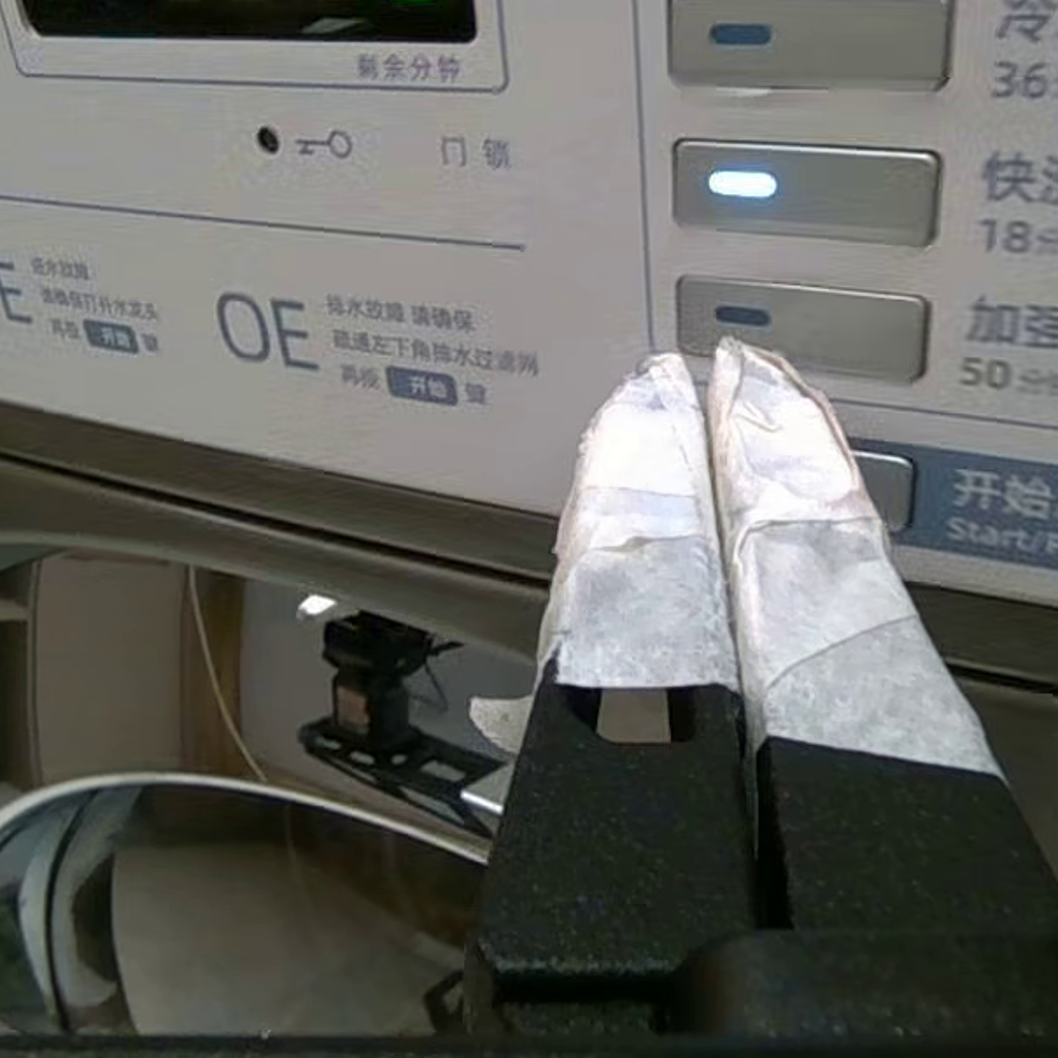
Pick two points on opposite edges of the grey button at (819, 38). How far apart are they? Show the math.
Real size ≈ 3.0 cm
Edges: (670, 38), (948, 38)
Apparent size = 948 - 670 = 278 px
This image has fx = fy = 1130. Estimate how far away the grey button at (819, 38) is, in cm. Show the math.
Distance = focal length · real size / apparent size = 1130 · 3.0 / 278 = 12.2 cm
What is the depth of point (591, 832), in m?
0.074
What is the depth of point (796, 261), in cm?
13.1
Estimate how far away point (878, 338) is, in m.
0.131
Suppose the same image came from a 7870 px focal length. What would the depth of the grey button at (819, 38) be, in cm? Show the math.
Distance = focal length · real size / apparent size = 7870 · 3.0 / 278 = 84.9 cm
